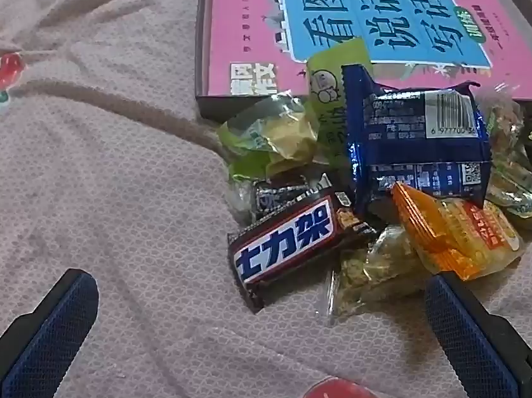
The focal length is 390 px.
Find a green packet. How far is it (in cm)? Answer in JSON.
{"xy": [324, 64], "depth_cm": 19.1}
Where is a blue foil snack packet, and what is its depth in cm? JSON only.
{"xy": [423, 139], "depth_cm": 16.9}
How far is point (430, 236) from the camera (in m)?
0.142
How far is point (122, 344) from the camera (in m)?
0.168
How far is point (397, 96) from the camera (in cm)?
17.1
